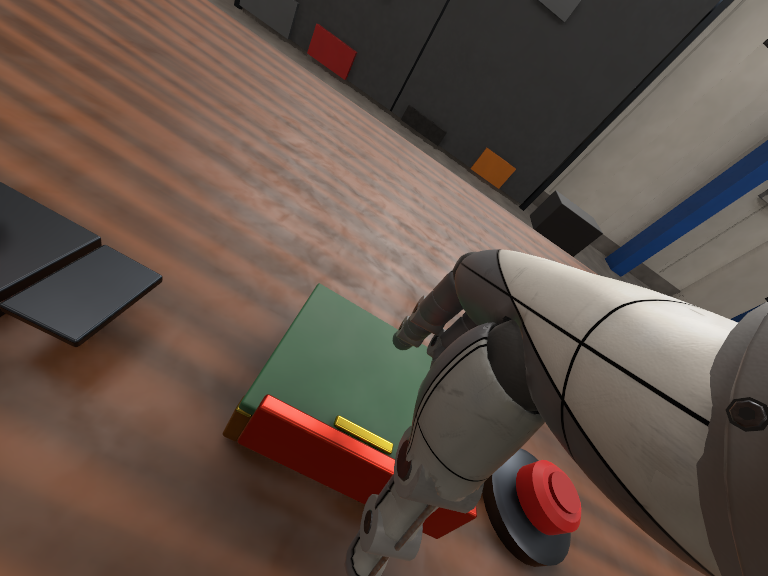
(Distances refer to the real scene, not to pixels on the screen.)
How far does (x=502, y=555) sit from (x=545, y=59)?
4225mm

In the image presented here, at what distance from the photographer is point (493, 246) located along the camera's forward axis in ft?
2.264

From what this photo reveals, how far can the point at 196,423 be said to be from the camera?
0.226 m

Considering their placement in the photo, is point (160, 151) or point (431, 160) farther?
point (431, 160)

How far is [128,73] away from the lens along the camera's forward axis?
43.5 cm

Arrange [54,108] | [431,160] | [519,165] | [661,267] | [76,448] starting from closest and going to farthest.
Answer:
[76,448] < [54,108] < [431,160] < [519,165] < [661,267]

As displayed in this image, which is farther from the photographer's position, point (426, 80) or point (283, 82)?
point (426, 80)

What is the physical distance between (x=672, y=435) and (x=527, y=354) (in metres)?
0.030

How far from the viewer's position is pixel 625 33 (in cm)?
302.5

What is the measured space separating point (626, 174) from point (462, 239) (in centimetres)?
492.2

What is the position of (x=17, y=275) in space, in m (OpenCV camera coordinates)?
(-0.236, -0.008, 0.207)

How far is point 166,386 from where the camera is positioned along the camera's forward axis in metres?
0.231

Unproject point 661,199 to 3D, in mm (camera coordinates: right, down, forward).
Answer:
(3731, -1190, 4323)

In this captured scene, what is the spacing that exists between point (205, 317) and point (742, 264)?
21.656 ft

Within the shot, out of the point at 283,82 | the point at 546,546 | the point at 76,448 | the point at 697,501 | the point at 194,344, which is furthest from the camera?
the point at 283,82

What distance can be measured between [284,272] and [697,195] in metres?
5.507

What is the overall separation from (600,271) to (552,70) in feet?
8.223

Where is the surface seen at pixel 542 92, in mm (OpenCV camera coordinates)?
(1695, -2090, 3438)

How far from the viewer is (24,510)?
16.6 cm

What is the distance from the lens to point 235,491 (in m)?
0.213

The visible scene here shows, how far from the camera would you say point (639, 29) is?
2.988 m

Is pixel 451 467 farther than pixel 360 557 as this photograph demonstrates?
No

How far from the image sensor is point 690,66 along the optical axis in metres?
3.488
